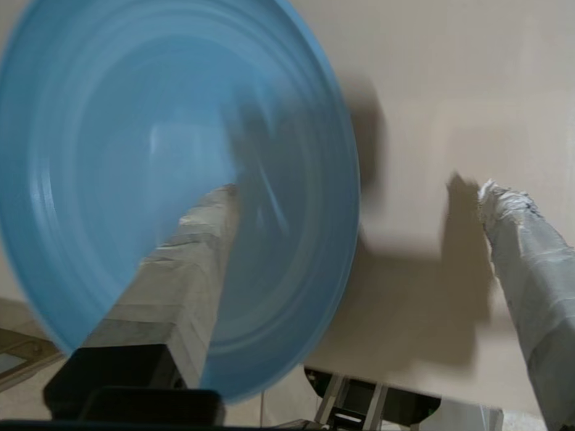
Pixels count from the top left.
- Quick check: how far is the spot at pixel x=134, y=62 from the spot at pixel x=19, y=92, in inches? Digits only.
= 2.0
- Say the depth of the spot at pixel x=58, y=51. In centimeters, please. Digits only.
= 18.0
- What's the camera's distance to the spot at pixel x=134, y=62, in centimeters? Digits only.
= 17.3
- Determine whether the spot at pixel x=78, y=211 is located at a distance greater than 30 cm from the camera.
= No.
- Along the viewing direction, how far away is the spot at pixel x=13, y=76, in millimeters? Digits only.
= 180
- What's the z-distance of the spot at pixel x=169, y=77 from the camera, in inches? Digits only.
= 6.8
